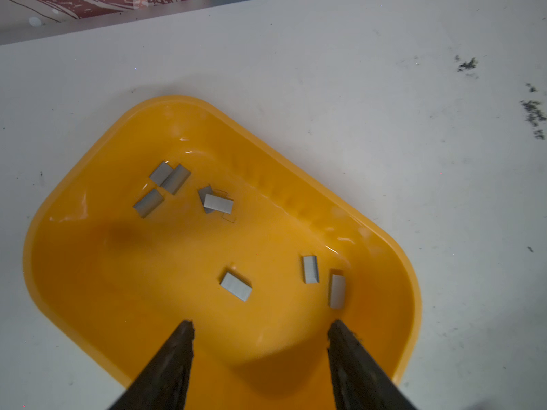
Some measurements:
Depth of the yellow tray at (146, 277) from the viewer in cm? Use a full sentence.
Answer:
The camera is separated from the yellow tray at (146, 277) by 19.7 centimetres.
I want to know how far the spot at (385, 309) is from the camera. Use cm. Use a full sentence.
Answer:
The distance between the lens and the spot at (385, 309) is 17.7 centimetres.
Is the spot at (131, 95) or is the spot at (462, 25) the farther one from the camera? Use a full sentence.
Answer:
Of the spot at (131, 95) and the spot at (462, 25), the camera is farther from the spot at (462, 25).
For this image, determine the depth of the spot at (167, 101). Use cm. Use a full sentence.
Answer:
The spot at (167, 101) lies at roughly 16.3 centimetres from the camera.
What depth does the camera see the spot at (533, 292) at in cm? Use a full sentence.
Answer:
The spot at (533, 292) appears at a camera distance of 24.2 centimetres.
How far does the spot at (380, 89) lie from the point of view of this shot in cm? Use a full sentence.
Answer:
In camera coordinates, the spot at (380, 89) has a depth of 26.7 centimetres.
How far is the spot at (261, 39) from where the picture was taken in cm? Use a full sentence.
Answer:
The distance between the camera and the spot at (261, 39) comes out to 26.2 centimetres.
